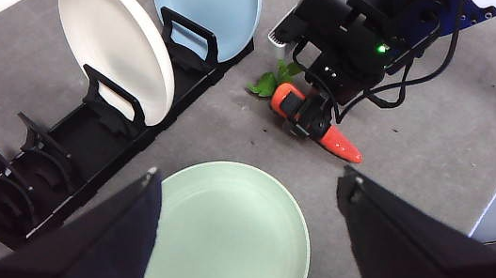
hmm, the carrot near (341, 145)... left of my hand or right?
Right.
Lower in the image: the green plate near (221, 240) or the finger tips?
The green plate near (221, 240).
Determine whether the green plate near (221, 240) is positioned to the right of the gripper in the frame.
No.
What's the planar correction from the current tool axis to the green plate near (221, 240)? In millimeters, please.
Left by 33 millimeters, then down by 245 millimeters.
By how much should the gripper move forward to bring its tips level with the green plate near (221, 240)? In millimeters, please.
Approx. 273 millimeters.
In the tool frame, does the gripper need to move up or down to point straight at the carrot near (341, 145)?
Down.
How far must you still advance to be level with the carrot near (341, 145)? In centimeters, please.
Approx. 35.2 centimeters.
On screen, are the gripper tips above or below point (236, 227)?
Above.
